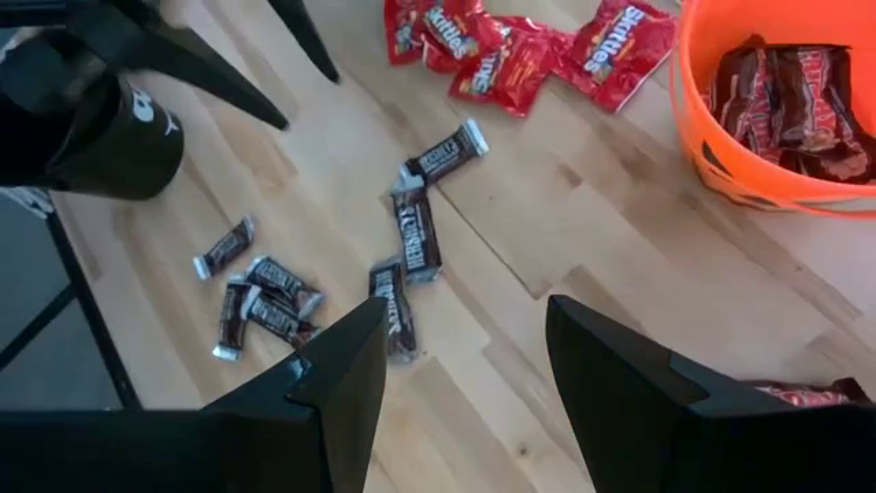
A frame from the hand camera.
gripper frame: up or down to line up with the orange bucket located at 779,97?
up
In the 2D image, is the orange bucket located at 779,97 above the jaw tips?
yes
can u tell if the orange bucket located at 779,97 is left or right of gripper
right
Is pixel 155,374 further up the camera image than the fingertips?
no
